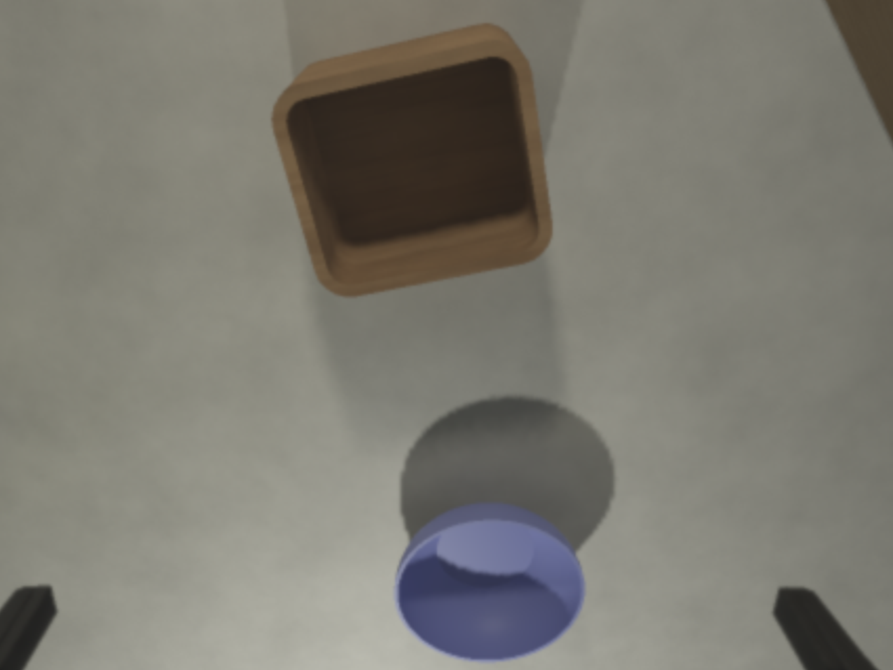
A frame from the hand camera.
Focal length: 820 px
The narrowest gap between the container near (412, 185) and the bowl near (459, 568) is 16.9 centimeters.
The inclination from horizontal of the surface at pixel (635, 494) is 0 deg.
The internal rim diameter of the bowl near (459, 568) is 12.0 centimeters.
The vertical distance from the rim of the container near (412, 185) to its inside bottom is 6.4 centimeters.
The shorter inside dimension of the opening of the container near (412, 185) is 9.0 centimeters.
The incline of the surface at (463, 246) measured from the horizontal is 90 deg.
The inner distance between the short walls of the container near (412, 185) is 10.4 centimeters.
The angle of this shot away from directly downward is 26 deg.
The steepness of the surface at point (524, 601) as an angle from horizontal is 46 deg.
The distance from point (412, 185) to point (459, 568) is 27.6 centimeters.
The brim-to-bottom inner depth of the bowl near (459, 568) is 4.4 centimeters.
